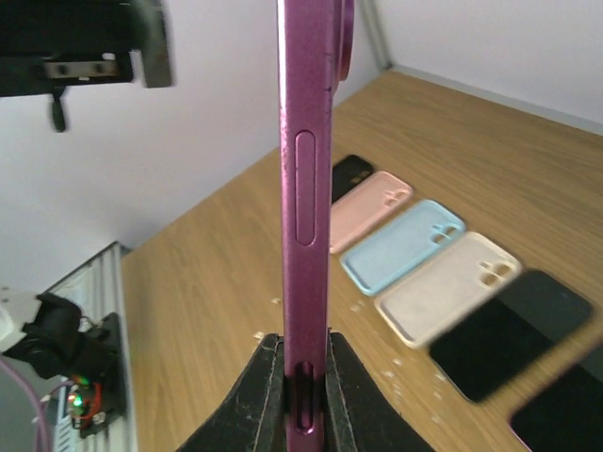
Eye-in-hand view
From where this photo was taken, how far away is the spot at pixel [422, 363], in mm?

approx. 377 millimetres

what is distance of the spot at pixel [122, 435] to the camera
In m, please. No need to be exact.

approx. 0.48 metres

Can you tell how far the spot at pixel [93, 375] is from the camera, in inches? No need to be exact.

approx. 21 inches

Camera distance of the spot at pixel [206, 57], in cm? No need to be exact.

approx. 69 centimetres

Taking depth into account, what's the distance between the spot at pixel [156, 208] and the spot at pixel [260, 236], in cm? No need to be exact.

approx. 32 centimetres

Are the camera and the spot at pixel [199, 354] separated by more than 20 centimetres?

yes

